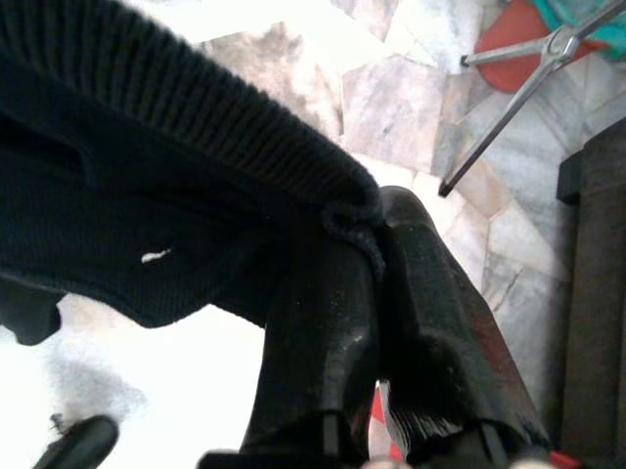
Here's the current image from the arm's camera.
(1) How far off is the spot at [184, 281] from whoever took this picture?
Solution: Around 4 in
(2) How far is the spot at [437, 207] from where the picture was taken?
Solution: Around 38 in
(3) If you measured from the camera, would the spot at [367, 264] or the spot at [557, 105] be closer?
Solution: The spot at [367, 264]
(4) Depth to the spot at [490, 45], please.
Solution: Around 41 in
(5) If I'm looking through this camera, how far away is the spot at [479, 266]?
Solution: Around 38 in
(6) Looking at this photo, what's the depth of the spot at [532, 154]?
Solution: Around 43 in
(7) how far between the spot at [532, 154] and the spot at [437, 207]
Solution: Around 15 in
